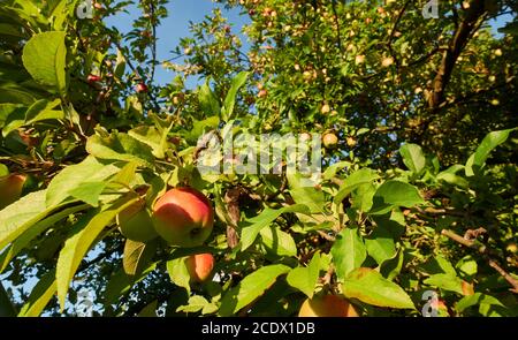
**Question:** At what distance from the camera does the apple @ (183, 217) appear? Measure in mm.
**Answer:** 601

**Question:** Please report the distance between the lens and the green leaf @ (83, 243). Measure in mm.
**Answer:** 540

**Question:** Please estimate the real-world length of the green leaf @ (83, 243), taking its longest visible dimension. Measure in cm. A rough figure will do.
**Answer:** 11

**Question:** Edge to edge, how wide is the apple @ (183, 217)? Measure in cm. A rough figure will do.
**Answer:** 7

